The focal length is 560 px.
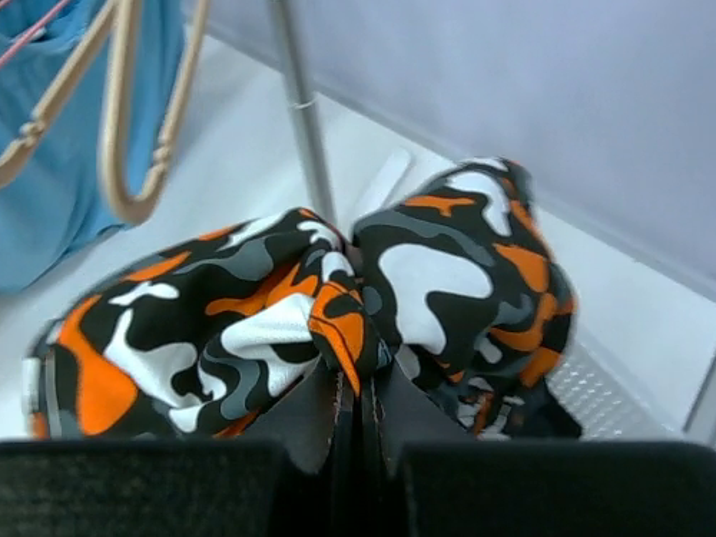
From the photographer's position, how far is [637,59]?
20.76 inches

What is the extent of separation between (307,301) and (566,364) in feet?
1.524

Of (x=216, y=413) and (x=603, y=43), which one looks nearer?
(x=216, y=413)

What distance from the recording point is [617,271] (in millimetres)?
674

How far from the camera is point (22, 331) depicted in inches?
25.04

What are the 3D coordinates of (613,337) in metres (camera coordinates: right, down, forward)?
(0.290, 0.078, 0.630)

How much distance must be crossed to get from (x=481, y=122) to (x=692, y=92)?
24.8 cm

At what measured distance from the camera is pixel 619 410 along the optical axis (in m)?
0.505

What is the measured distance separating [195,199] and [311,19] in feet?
0.951

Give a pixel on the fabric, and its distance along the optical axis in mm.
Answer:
(331,307), 120 mm

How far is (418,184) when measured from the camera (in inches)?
28.94

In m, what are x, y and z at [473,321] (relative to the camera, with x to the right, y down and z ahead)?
(0.031, 0.014, 0.152)

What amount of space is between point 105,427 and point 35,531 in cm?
16.4

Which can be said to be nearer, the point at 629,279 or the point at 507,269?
the point at 507,269

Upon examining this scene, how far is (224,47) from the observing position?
883 mm

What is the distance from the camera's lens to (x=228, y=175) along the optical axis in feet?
2.466

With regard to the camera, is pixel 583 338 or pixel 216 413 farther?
pixel 583 338

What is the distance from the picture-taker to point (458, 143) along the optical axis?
0.760 metres
